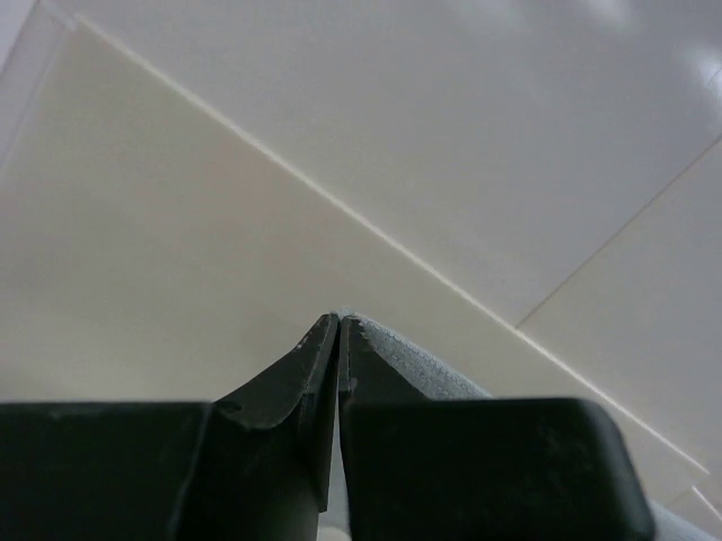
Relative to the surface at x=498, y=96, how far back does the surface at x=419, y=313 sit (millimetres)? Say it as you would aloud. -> One hundred eight millimetres.
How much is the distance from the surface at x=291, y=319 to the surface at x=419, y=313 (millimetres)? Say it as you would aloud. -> One hundred seventy millimetres.
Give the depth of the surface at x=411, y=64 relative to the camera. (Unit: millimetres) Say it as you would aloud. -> Four hundred sixty millimetres.
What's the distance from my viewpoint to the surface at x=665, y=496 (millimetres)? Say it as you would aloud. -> Seven hundred ninety-five millimetres.
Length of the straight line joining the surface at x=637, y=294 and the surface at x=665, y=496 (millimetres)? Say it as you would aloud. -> Four hundred fifty-six millimetres.
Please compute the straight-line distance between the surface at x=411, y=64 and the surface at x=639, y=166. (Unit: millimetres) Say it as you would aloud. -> Three hundred eight millimetres.
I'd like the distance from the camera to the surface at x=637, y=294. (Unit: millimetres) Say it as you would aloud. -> Six hundred six millimetres.
